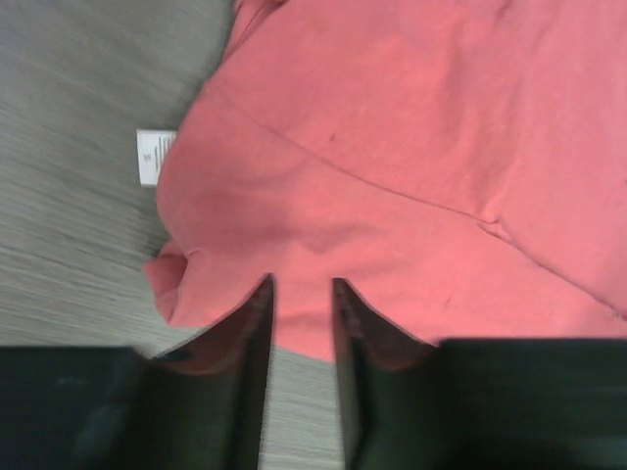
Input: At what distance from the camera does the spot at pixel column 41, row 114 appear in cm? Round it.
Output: roughly 16 centimeters
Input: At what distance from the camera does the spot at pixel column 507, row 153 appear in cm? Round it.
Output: roughly 27 centimeters
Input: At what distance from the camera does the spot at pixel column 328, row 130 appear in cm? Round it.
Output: roughly 22 centimeters
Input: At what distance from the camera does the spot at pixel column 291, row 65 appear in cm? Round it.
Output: roughly 20 centimeters
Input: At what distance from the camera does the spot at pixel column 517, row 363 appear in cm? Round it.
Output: roughly 3 centimeters
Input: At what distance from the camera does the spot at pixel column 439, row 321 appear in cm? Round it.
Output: roughly 29 centimeters
